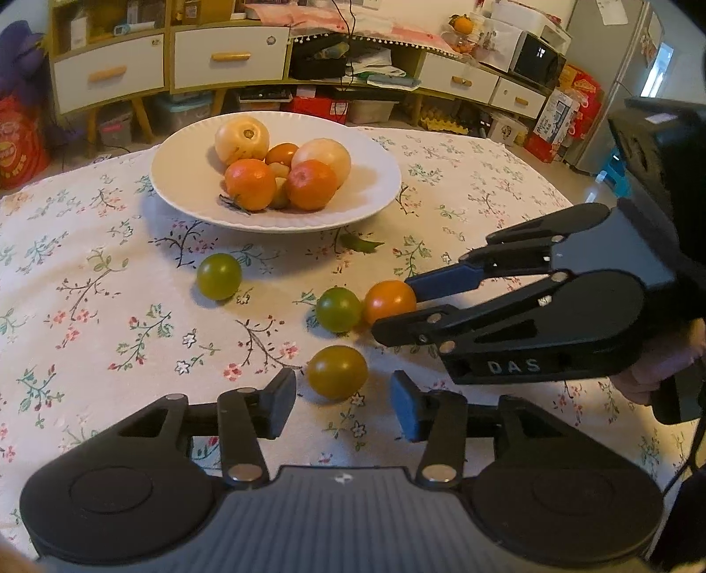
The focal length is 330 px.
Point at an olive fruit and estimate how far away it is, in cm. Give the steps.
Position in the image: (338, 371)
Edges: (316, 393), (358, 351)
Size in pixels = sqrt((358 - 316)^2 + (393 - 351)^2) = 59 px
Physical size: about 3.1 cm
Distance = focal length * physical size / size in pixels = 330 * 3.1 / 59 = 17.3 cm
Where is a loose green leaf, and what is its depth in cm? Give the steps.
Position in the image: (359, 243)
Edges: (340, 238), (375, 248)
Size in pixels = sqrt((375 - 340)^2 + (248 - 238)^2) = 36 px
Physical size: about 2.9 cm
Distance = focal length * physical size / size in pixels = 330 * 2.9 / 36 = 26.6 cm
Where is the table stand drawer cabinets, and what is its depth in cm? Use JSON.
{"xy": [230, 62], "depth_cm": 76.8}
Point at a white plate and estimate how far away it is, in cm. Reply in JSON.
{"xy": [185, 176], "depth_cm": 22.8}
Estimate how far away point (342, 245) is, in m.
0.26
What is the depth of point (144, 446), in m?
0.06
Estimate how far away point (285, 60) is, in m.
0.84
